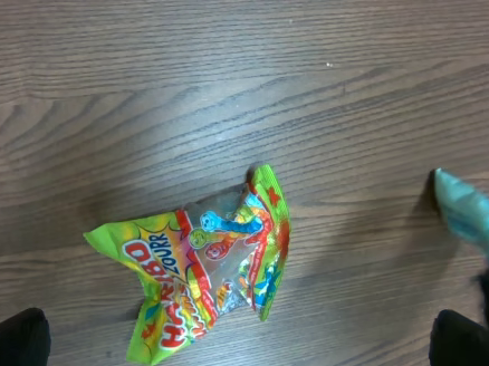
the packet at 477,218 ahead of fingertips along the approach axis: 0.209 m
side shift to align with the packet at 477,218: 0.214 m right
